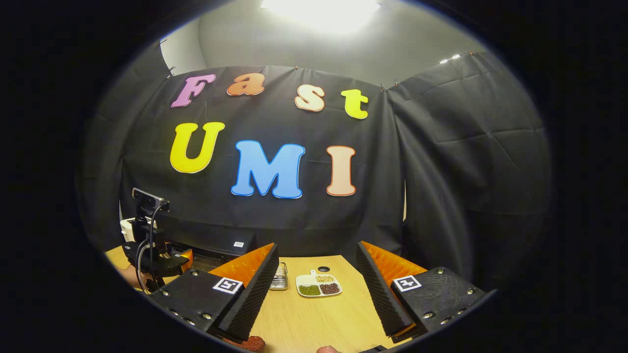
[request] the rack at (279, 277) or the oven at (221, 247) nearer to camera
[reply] the oven
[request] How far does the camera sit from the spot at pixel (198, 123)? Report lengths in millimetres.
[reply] 629 mm
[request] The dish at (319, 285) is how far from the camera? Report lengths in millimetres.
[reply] 437 mm
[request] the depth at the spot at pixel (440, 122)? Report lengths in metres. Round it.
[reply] 0.58 m
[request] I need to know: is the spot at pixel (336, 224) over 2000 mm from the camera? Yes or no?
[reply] no
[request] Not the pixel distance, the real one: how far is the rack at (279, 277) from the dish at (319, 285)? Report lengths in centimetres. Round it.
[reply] 14 cm
